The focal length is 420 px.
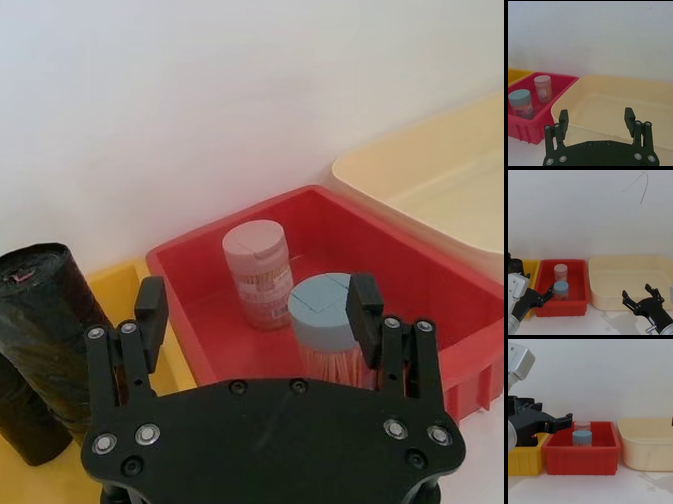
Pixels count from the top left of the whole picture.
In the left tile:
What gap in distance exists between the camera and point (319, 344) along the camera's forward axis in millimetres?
250

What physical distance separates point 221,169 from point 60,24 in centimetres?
17.3

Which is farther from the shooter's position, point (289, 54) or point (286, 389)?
point (289, 54)

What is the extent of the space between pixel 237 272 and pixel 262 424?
0.236 metres

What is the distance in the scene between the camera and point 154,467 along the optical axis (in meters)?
0.100

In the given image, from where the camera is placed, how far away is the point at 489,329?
240 mm

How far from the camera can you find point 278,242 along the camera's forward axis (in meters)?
0.332

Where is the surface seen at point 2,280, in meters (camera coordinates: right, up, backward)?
(-0.116, -0.013, -0.193)

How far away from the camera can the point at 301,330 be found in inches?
9.99

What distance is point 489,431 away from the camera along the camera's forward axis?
0.856ft

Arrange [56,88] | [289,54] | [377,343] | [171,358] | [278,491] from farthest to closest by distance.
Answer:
[289,54] → [56,88] → [171,358] → [377,343] → [278,491]

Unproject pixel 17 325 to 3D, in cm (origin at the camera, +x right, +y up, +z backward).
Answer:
(-10.2, -3.2, -18.0)

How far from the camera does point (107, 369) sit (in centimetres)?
14.1

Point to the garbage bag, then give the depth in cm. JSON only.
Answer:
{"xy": [36, 333], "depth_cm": 18.4}

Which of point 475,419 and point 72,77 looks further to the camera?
point 72,77

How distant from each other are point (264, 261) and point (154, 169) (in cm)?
13.2

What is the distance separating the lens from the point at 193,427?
4.28 inches

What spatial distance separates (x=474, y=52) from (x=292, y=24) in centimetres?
24.7
